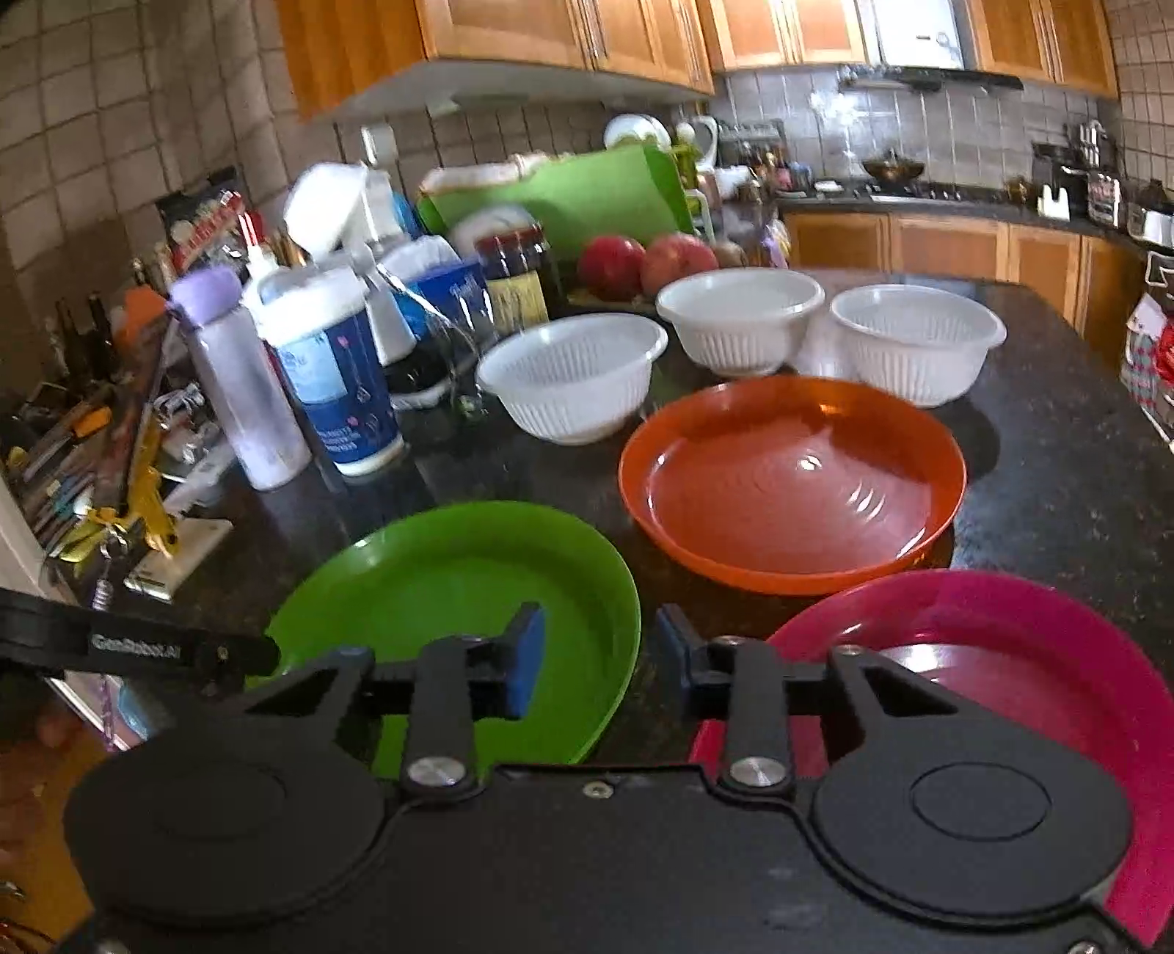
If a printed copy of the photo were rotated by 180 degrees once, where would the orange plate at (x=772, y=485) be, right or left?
Left
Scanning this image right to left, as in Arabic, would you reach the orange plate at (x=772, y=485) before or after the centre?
Before
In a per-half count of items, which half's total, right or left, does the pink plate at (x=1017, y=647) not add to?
Left
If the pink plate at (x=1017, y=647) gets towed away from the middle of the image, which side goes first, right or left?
Right
